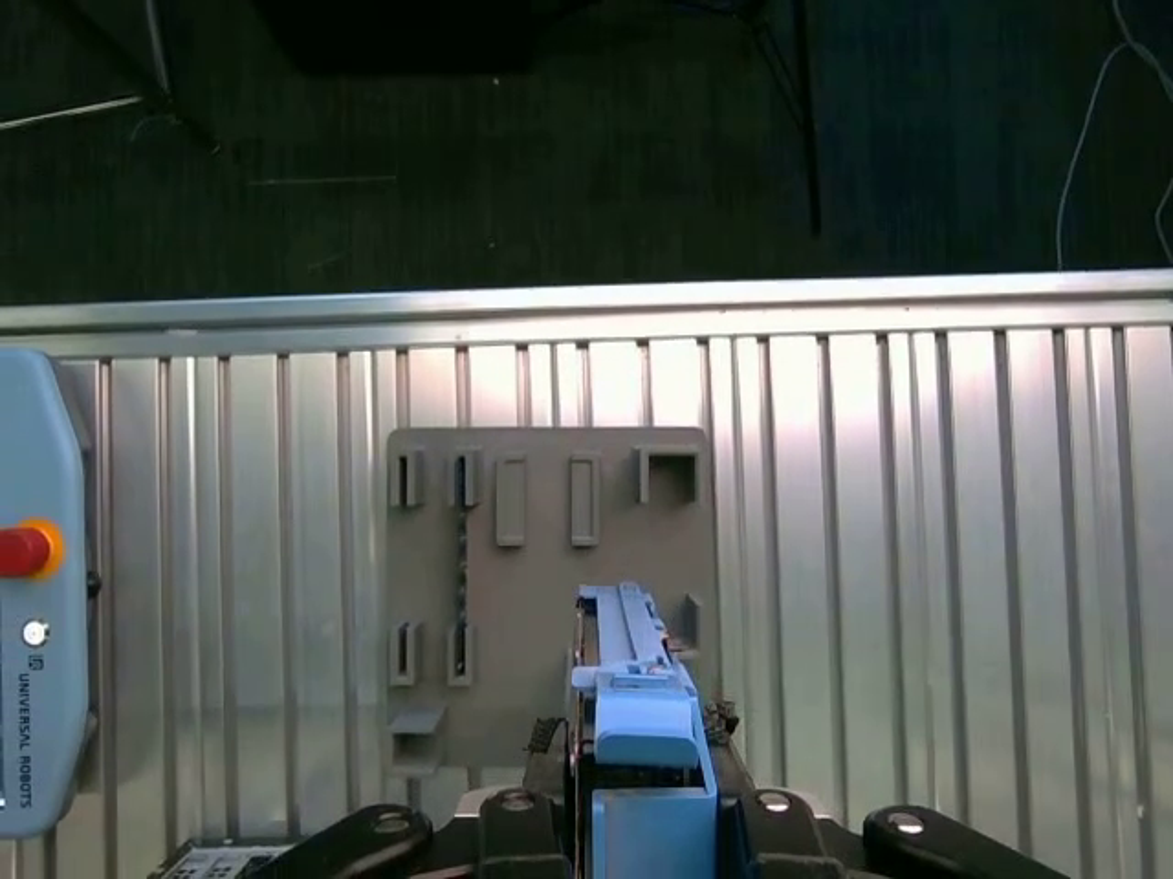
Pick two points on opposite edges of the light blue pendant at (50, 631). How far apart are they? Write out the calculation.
Real size ~ 28.3 cm
Edges: (50, 359), (50, 830)
Apparent size = 830 - 359 = 471 px
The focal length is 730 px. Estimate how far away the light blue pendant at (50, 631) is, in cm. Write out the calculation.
Depth = focal length * real size / apparent size = 730 * 28.3 / 471 = 43.9 cm
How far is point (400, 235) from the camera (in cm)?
129.4
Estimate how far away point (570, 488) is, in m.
0.462
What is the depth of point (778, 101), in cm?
130.2
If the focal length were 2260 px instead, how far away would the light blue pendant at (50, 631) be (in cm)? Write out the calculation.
Depth = focal length * real size / apparent size = 2260 * 28.3 / 471 = 135.8 cm
